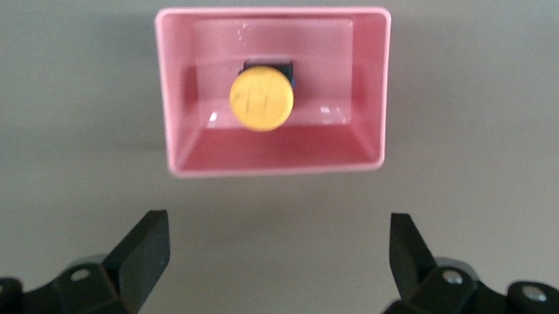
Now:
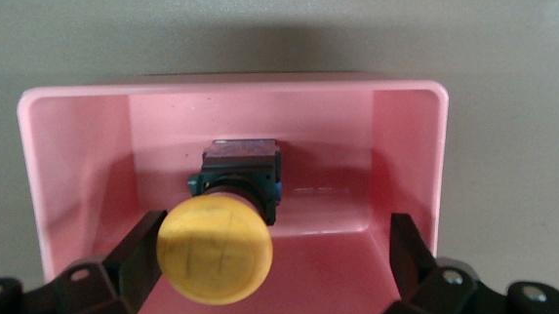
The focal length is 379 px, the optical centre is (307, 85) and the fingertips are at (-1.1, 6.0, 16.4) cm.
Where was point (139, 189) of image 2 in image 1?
[200, 91]
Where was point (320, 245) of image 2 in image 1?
[320, 129]
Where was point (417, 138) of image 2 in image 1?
[373, 48]
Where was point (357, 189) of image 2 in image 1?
[342, 95]
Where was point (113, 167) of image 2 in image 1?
[188, 71]
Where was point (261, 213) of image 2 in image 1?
[287, 79]
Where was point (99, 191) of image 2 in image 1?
[183, 85]
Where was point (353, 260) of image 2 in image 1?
[340, 136]
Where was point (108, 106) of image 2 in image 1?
[188, 30]
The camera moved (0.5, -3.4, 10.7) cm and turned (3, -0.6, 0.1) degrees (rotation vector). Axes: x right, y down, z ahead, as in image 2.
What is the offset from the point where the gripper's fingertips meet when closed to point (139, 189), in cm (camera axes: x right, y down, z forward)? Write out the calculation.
In image 1: (200, 91)
Lens distortion: small
Corrected for the turn = (200, 91) rotated by (-3, 0.6, -0.1) degrees = (204, 111)
Shift in y = 111 - 189 = -78 px
Pixels from centre = 111 - 85 = 26 px
Depth = (focal length × move down - pixels from centre × move ahead) / shift = (379 × (-3.4) - 26 × 10.7) / (-78) = (-1288.6 - 278.2) / (-78) = -1566.8 / (-78) = 20.1 cm
Right of the camera = (x - centre x) × depth / focal length = (139 - 307) × 20.1 / 379 = -8.9 cm
Down from the camera = (y - centre y) × depth / focal length = (189 - 85) × 20.1 / 379 = 5.5 cm
From the fingertips = (right, down, depth) - fingertips = (-8.9, 5.5, 20.1) - (-1.1, 6.0, 16.4) = (-7.8, -0.5, 3.7) cm
Would closing now pinch that exact spot? no
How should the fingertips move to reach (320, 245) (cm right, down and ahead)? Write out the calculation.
In image 1: (320, 129)
Lens distortion: small
Corrected for the turn = (320, 129) rotated by (-3, 0.6, -0.1) degrees = (324, 149)
Shift in y = 149 - 245 = -96 px
Pixels from centre = 149 - 85 = 64 px
Depth = (focal length × move down - pixels from centre × move ahead) / shift = (379 × (-3.4) - 64 × 10.7) / (-96) = (-1288.6 - 684.8) / (-96) = -1973.4 / (-96) = 20.6 cm
Right of the camera = (x - centre x) × depth / focal length = (320 - 307) × 20.6 / 379 = 0.7 cm
Down from the camera = (y - centre y) × depth / focal length = (245 - 85) × 20.6 / 379 = 8.7 cm
From the fingertips = (right, down, depth) - fingertips = (0.7, 8.7, 20.6) - (-1.1, 6.0, 16.4) = (1.8, 2.7, 4.2) cm
Would closing now pinch that exact spot? no
